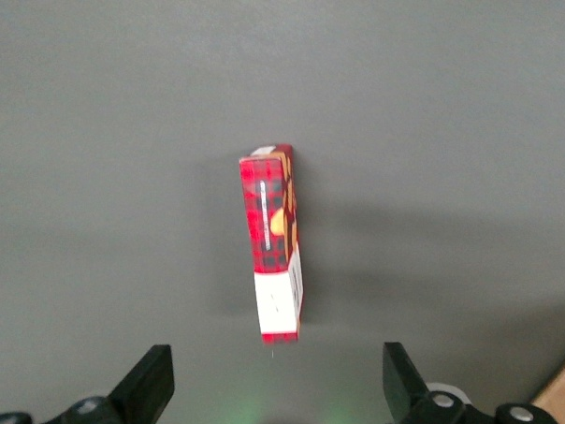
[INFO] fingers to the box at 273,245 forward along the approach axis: 0.217 meters
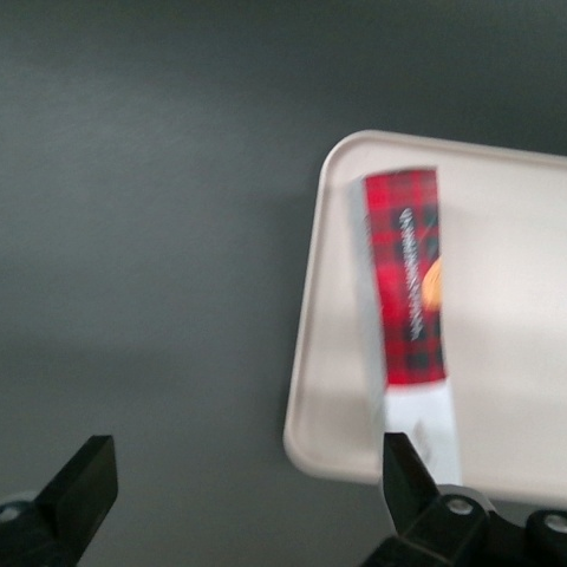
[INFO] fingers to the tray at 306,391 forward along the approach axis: 0.195 meters
